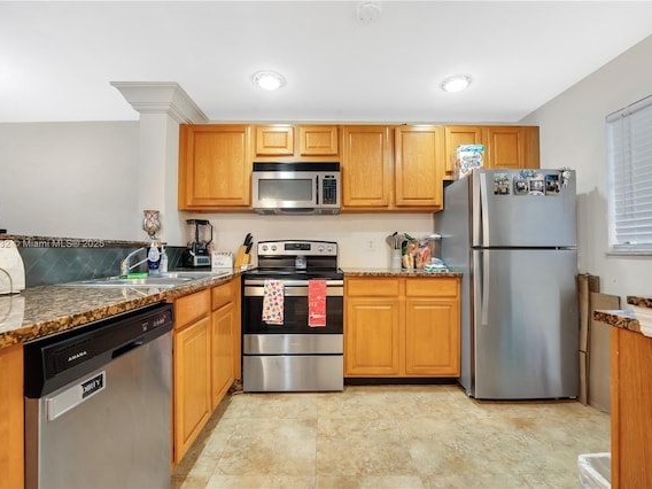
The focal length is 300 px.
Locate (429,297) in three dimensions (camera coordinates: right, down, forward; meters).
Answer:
(0.82, 0.42, 2.34)

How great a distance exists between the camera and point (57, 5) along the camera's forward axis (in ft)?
5.23

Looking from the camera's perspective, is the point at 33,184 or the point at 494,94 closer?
the point at 494,94

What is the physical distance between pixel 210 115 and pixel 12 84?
1549mm

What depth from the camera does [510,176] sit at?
2087 millimetres

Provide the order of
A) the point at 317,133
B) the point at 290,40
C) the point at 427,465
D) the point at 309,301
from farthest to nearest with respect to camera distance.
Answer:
the point at 317,133 > the point at 309,301 > the point at 290,40 > the point at 427,465

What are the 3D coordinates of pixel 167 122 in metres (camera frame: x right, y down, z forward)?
(-1.29, -0.99, 2.40)

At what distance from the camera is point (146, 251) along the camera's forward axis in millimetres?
2120

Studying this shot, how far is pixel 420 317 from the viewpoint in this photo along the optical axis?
2341 mm

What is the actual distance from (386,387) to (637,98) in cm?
254

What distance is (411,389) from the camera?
2.31m

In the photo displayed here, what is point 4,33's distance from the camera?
1.85m

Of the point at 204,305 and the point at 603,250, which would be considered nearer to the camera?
the point at 204,305

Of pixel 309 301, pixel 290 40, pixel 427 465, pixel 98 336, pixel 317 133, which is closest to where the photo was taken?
pixel 98 336

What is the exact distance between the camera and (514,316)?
209cm

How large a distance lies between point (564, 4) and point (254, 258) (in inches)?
108

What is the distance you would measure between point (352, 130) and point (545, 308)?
6.74ft

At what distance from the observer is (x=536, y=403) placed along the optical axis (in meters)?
2.11

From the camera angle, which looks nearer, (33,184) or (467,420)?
(467,420)

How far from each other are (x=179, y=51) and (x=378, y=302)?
2237 millimetres

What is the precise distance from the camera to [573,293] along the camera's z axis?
211 centimetres

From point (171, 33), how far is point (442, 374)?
2992 mm

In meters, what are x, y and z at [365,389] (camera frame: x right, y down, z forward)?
(0.31, 1.13, 2.31)
